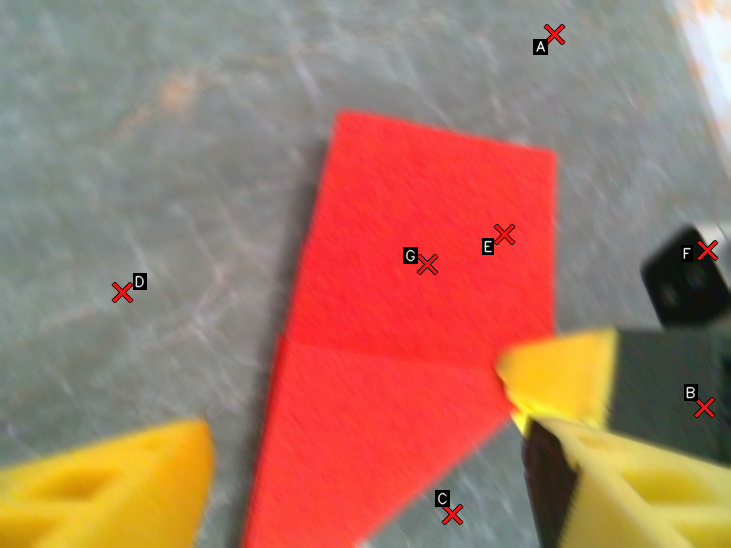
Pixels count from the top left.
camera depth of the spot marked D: 14.9 centimeters
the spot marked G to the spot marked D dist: 11.0 centimeters
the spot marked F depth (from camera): 18.1 centimeters
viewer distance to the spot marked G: 17.7 centimeters
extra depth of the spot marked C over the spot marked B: 6.9 centimeters
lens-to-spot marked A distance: 34.7 centimeters
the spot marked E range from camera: 18.7 centimeters
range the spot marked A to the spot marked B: 31.7 centimeters
